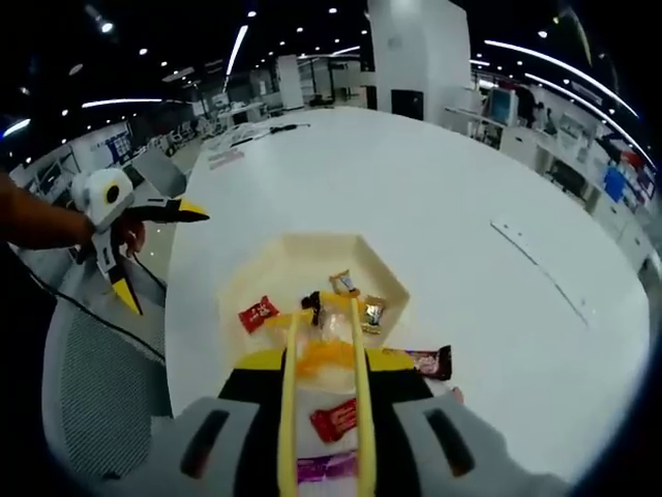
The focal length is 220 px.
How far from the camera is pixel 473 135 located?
234.8 cm

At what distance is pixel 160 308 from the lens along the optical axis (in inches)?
11.12

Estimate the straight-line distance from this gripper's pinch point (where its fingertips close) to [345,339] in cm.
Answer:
7.6

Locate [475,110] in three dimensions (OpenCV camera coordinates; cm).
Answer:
(163.4, -157.6, 157.2)

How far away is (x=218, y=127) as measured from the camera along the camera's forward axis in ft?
14.560

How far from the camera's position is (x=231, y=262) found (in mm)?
325

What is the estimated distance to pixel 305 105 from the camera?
5.184 m

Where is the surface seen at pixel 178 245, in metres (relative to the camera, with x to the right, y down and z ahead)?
(-0.308, -0.016, 0.378)

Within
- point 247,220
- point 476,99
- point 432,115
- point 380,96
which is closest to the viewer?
point 247,220

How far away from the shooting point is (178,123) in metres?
4.228

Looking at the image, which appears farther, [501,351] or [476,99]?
[476,99]

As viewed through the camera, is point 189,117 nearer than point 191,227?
No

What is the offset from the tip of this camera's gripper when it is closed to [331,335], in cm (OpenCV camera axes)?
(-0.6, 2.4, 7.2)

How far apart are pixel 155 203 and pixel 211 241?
0.149 metres

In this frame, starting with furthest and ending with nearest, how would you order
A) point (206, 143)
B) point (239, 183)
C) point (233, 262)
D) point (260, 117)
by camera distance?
1. point (260, 117)
2. point (206, 143)
3. point (239, 183)
4. point (233, 262)

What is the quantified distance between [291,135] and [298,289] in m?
0.848

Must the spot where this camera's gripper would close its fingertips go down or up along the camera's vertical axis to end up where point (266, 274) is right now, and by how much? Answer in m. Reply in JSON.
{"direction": "up", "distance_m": 0.027}

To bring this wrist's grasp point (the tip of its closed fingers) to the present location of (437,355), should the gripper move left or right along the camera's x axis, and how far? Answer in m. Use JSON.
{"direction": "right", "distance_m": 0.100}

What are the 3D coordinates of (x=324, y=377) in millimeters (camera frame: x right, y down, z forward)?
(-2, 118, 183)

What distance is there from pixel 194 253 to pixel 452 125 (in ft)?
10.422

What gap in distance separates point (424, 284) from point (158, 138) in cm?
664.9

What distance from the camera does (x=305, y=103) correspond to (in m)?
5.159

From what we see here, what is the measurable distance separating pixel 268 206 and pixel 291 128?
75.7 cm

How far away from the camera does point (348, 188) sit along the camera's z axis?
447mm

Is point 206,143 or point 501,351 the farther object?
point 206,143

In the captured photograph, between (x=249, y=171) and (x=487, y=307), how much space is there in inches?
26.24

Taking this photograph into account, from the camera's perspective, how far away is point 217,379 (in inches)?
7.64
